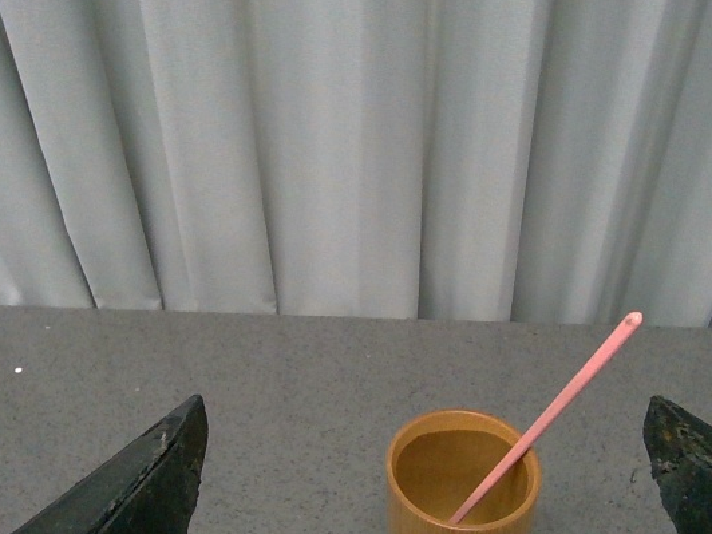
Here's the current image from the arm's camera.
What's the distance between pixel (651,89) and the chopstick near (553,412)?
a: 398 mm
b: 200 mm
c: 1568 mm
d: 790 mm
a
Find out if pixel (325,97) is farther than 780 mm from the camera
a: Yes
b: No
b
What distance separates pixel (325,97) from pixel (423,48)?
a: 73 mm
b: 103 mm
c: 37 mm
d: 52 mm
b
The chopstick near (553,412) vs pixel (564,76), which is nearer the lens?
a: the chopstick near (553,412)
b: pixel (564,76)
a
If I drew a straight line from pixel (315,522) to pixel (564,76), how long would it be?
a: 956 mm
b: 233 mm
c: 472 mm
c
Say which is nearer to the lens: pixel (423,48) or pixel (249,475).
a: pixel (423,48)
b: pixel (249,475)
b
